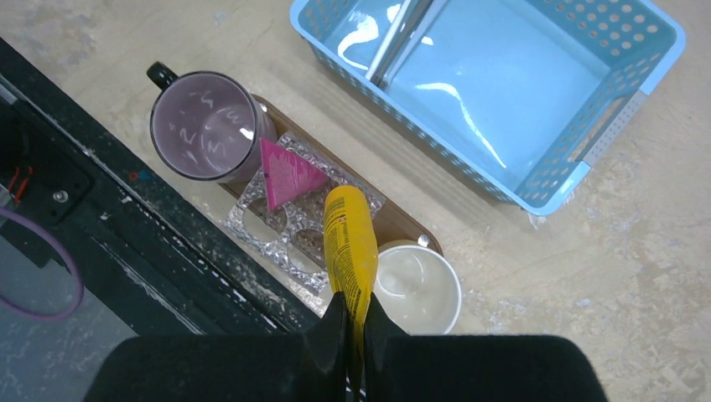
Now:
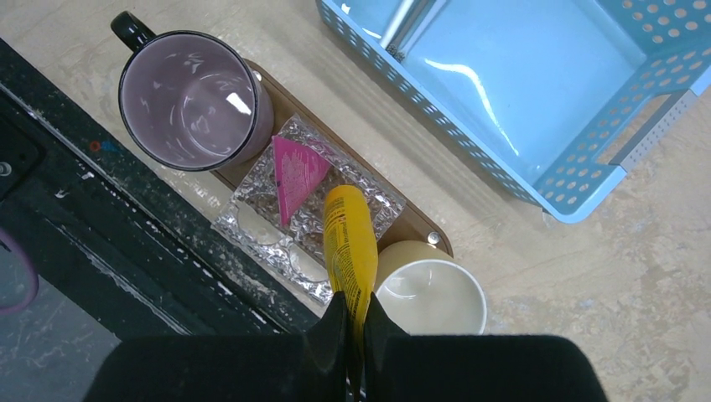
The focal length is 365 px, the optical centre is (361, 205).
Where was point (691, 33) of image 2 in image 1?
[640, 43]
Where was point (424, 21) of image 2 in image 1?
[404, 53]
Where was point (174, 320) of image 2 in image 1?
[195, 325]
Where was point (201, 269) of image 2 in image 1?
[219, 278]
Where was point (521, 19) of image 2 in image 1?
[490, 45]
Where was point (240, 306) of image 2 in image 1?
[253, 312]
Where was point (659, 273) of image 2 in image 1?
[655, 270]
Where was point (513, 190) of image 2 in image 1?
[494, 193]
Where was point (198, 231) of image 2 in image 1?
[217, 246]
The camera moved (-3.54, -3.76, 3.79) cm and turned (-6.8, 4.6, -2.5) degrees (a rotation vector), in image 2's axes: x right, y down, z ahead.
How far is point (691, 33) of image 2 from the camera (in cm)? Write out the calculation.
In image 1: (640, 43)
Lens distortion: small
With the camera's turn undone = (640, 43) rotated by (6.8, -4.6, 2.5) degrees = (618, 12)
Shift in x = 618 - 691 = -73 px
Pixels from centre = 618 - 361 = 257 px
Depth = (focal length * move right - pixels from centre * move ahead) / shift = (365 * (-3.54) - 257 * 3.79) / (-73) = (-1292.1 - 974.03) / (-73) = -2266.13 / (-73) = 31.0 cm
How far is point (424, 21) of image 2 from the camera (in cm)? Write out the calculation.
In image 1: (404, 53)
Lens distortion: small
With the camera's turn undone = (404, 53) rotated by (6.8, -4.6, 2.5) degrees = (384, 2)
Shift in x = 384 - 424 = -40 px
Pixels from centre = 384 - 361 = 23 px
Depth = (focal length * move right - pixels from centre * move ahead) / shift = (365 * (-3.54) - 23 * 3.79) / (-40) = (-1292.1 - 87.17) / (-40) = -1379.27 / (-40) = 34.5 cm
